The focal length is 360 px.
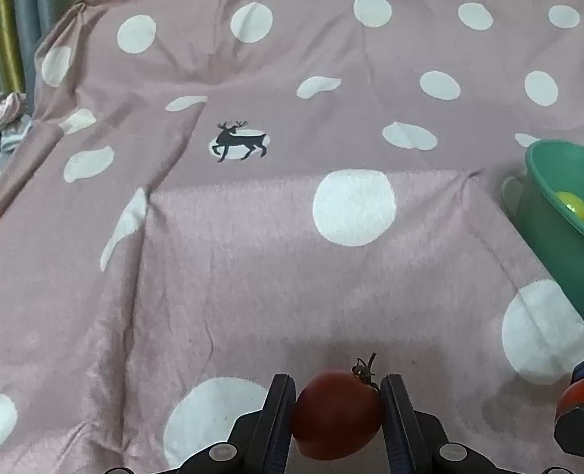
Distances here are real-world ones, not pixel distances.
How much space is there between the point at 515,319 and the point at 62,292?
324 millimetres

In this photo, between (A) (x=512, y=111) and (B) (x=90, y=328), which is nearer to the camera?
(B) (x=90, y=328)

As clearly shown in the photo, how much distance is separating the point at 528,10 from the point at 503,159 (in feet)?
1.392

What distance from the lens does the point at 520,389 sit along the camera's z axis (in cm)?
16.1

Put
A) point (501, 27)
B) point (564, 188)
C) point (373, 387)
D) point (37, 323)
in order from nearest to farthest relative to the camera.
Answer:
point (373, 387), point (37, 323), point (564, 188), point (501, 27)

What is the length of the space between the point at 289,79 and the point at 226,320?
1.448ft

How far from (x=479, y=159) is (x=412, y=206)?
169mm

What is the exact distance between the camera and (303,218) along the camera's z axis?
27.8 centimetres

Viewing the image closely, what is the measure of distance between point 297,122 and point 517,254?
0.994 feet

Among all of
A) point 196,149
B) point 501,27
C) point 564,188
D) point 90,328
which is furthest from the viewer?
point 501,27

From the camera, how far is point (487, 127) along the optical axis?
0.446 meters

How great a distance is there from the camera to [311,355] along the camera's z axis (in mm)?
196

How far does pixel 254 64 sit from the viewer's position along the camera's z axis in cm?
53.4

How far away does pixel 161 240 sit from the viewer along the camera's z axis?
254mm

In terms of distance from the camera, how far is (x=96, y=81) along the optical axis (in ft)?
1.639

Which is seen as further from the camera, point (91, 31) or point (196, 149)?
point (91, 31)

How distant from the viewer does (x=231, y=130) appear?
1.382 ft

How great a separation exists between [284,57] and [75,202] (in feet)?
1.259

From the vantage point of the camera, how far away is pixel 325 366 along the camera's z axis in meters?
0.190

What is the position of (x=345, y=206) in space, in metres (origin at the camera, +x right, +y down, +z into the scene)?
(0.041, -0.024, 0.281)

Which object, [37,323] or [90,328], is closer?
[90,328]

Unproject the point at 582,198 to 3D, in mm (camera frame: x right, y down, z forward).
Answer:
(294, -53, 282)

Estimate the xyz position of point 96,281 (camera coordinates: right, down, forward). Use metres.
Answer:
(-0.151, 0.028, 0.246)
